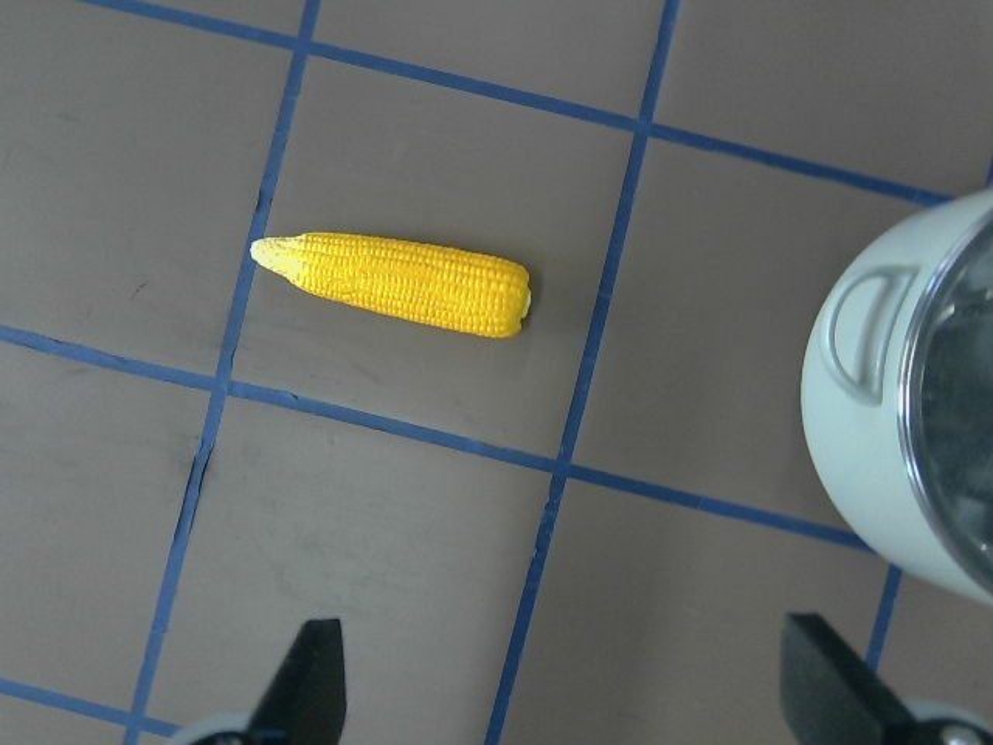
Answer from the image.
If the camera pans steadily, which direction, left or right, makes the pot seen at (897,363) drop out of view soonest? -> left
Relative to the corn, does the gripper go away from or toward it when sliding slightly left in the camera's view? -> toward
